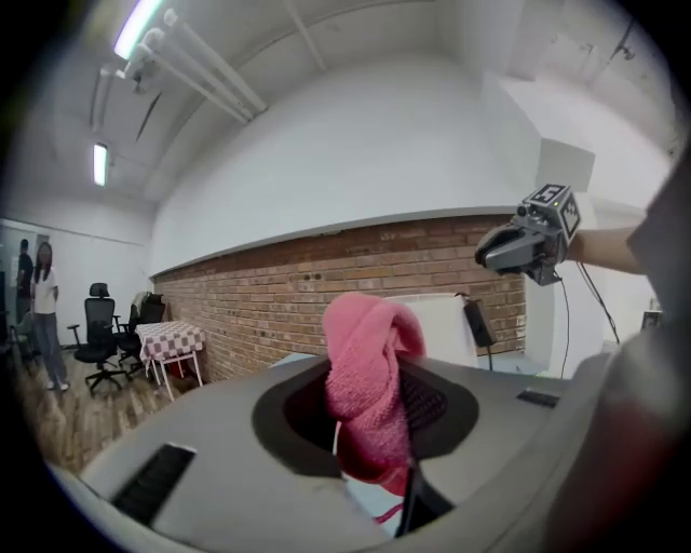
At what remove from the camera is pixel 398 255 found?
76.0 centimetres

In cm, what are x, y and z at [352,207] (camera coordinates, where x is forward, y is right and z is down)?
(69.8, -0.9, -28.7)

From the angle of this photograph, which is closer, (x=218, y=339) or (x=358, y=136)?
(x=358, y=136)

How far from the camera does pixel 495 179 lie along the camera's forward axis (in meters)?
0.522

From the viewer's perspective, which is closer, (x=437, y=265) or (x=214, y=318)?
(x=437, y=265)

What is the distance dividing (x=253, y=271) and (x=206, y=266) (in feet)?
2.403

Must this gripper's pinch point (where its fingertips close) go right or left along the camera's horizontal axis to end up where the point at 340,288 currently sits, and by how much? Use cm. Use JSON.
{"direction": "left", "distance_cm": 8.0}

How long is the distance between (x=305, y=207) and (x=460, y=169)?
2.472ft

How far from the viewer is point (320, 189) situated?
0.753 meters

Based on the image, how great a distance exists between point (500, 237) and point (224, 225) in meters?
1.452

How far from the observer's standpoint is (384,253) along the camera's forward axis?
780mm

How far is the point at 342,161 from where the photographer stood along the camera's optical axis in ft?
2.387

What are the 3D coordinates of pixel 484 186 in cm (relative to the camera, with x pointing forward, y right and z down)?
(53.7, 55.3, -36.7)

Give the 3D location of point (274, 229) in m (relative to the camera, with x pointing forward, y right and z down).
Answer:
(0.821, -0.435, -0.232)

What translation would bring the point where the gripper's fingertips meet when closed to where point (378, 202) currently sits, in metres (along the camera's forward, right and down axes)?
(0.555, 0.095, -0.353)

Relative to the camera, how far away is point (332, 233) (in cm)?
86.8

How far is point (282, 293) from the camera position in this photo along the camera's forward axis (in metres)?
0.940

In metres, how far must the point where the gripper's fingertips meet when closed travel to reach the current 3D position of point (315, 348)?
0.864

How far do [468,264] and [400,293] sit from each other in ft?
1.140

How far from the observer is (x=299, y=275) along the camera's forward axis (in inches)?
35.82

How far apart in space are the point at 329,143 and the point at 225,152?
124.6cm

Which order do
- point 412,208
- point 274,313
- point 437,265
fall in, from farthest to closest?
point 274,313
point 437,265
point 412,208

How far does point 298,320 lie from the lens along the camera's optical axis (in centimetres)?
89.5

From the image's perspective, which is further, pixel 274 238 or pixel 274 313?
pixel 274 313

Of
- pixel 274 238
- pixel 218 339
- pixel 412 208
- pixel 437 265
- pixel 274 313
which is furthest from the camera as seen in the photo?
pixel 218 339

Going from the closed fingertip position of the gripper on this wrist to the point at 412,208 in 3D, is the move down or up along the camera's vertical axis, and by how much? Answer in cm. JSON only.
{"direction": "up", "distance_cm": 31.2}

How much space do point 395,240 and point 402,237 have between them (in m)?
0.035
